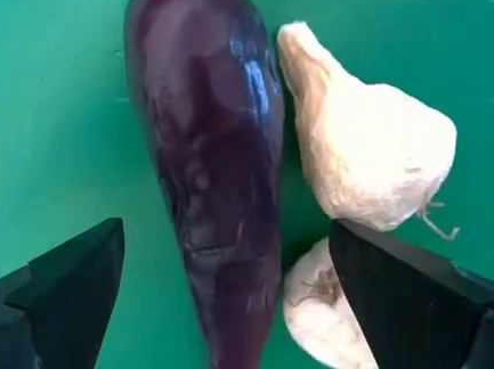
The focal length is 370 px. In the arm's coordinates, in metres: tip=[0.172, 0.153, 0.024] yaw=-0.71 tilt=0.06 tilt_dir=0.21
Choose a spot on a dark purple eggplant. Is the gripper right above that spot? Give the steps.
Dark purple eggplant: at (210, 185)
Where the gripper would land: (230, 241)
Offset right in the picture ≈ -0.006 m
Offset up in the picture ≈ 0.020 m
Picture right, in the arm's axes = (cos(yaw), sin(yaw)) = (cos(-0.71), sin(-0.71)) = (0.758, -0.652)
Picture up, in the arm's axes = (-sin(yaw), cos(yaw)) = (0.652, 0.758)
Move = offset right · picture right + offset up · picture up = -0.006 · (0.758, -0.652) + 0.020 · (0.652, 0.758) = (0.008, 0.019) m
Target = tip + move = (0.172, 0.153) + (0.008, 0.019) = (0.180, 0.172) m
Distance to move = √(0.008² + 0.019²) = 0.021 m
Lined up (within 0.02 m)? 0.021 ≥ 0.02, so no
